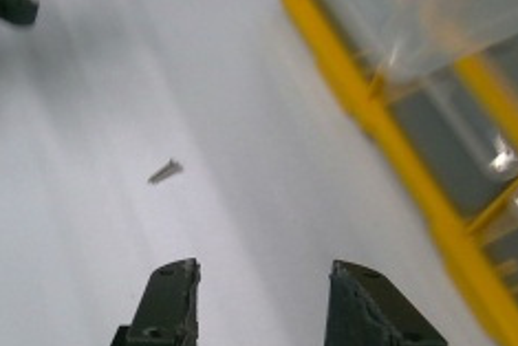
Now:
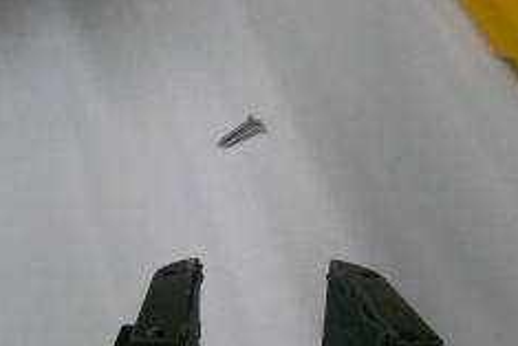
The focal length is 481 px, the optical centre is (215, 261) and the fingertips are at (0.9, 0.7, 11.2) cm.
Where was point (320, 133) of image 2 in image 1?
[223, 171]
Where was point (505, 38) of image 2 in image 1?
[347, 101]
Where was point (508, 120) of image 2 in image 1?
[352, 158]
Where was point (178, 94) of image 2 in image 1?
[118, 142]
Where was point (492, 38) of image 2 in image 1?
[340, 99]
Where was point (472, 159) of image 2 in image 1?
[330, 187]
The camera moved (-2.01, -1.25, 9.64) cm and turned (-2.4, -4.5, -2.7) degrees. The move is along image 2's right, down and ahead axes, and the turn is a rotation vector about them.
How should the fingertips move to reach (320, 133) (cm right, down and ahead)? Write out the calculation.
Same point in image 1: (223, 171)
Lens distortion: small
Without the rotation = (223, 171) rotated by (2.4, 4.5, 2.7) degrees = (266, 151)
Parallax in x = 266 - 320 = -54 px
Pixels from centre = 266 - 215 = 51 px
Depth = (focal length * move right - pixels from centre * move ahead) / parallax = (481 * (-2.01) - 51 * 9.64) / (-54) = (-966.81 - 491.64) / (-54) = -1458.45 / (-54) = 27.0 cm
Right of the camera = (x - centre x) * depth / focal length = (320 - 215) * 27.0 / 481 = 5.9 cm
Down from the camera = (y - centre y) * depth / focal length = (133 - 261) * 27.0 / 481 = -7.2 cm
From the fingertips = (right, down, depth) - fingertips = (5.9, -7.2, 27.0) - (0.9, 0.7, 11.2) = (5.0, -7.9, 15.8) cm
Between the fingers? no
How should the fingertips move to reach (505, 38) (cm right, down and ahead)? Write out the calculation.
Same point in image 1: (347, 101)
Lens distortion: small
Without the rotation = (347, 101) rotated by (2.4, 4.5, 2.7) degrees = (399, 81)
Parallax in x = 399 - 505 = -106 px
Pixels from centre = 399 - 215 = 184 px
Depth = (focal length * move right - pixels from centre * move ahead) / parallax = (481 * (-2.01) - 184 * 9.64) / (-106) = (-966.81 - 1773.76) / (-106) = -2740.57 / (-106) = 25.9 cm
Right of the camera: about 15.9 cm
Down from the camera: about -12.1 cm
From the fingertips = (right, down, depth) - fingertips = (15.9, -12.1, 25.9) - (0.9, 0.7, 11.2) = (15.0, -12.8, 14.7) cm
Between the fingers? no
